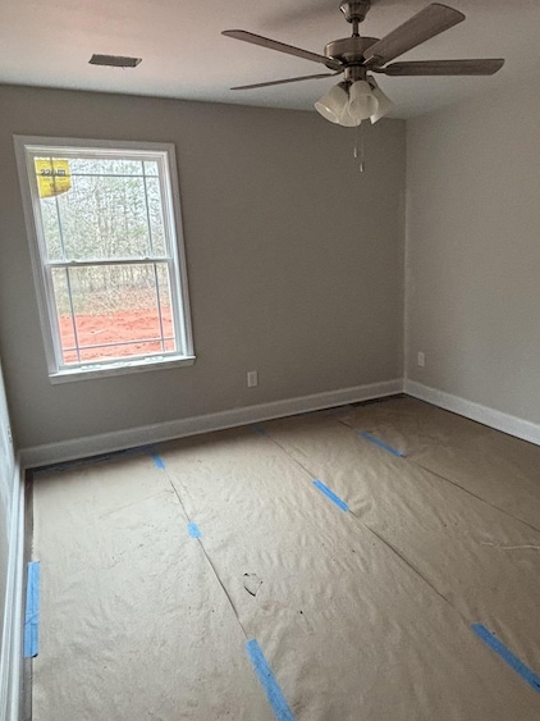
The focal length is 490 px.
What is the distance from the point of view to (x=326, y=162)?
13.3 ft

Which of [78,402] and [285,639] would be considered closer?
[285,639]

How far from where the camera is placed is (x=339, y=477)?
3156mm

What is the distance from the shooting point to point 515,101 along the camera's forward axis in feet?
10.5

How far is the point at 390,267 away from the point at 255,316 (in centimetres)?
137

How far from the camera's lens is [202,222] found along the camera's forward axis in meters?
3.76

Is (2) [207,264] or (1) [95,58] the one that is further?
(2) [207,264]

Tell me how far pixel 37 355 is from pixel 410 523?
8.75 ft

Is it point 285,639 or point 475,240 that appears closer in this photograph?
point 285,639

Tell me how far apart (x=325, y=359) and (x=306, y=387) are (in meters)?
0.30

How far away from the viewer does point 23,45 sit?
251 cm

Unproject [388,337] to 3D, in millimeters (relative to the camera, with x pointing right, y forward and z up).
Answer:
(1123, 4569, 217)

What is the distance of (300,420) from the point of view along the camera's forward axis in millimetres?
4153

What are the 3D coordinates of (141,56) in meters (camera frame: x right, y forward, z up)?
(-0.67, 2.67, 1.61)

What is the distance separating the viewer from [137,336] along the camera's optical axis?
3.84 metres

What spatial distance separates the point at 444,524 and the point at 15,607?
2.04 metres

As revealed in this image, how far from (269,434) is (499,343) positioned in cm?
190

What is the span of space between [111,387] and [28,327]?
69 centimetres

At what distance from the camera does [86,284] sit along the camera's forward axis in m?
3.61

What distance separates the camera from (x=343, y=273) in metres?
4.28

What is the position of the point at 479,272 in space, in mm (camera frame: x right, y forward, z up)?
(1626, 3707, 684)

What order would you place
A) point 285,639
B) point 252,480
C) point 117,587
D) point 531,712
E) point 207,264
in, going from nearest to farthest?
point 531,712 < point 285,639 < point 117,587 < point 252,480 < point 207,264

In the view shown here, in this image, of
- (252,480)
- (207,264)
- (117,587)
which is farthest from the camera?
(207,264)
